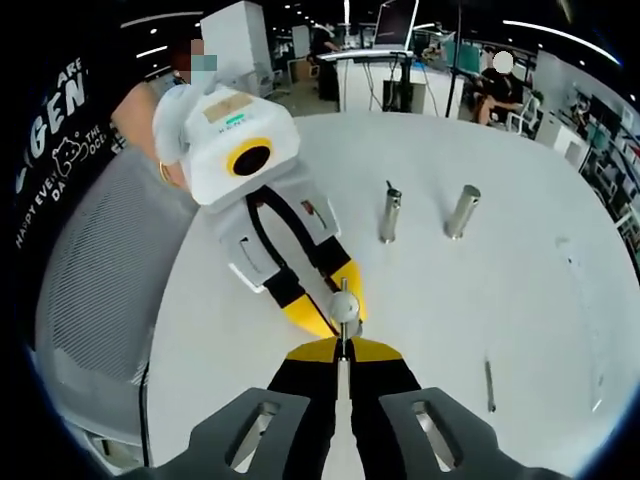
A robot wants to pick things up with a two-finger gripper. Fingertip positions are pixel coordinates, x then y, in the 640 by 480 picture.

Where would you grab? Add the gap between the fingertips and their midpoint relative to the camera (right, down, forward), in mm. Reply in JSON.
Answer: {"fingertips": [[379, 226], [400, 209]], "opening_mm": 33, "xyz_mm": [54, -24, 195]}

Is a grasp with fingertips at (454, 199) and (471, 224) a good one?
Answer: Yes

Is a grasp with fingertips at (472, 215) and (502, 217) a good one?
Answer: No

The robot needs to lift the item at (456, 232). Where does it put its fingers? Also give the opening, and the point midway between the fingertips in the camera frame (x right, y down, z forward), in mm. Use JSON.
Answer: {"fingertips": [[446, 202], [479, 221]], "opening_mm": 42, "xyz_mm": [137, -34, 193]}

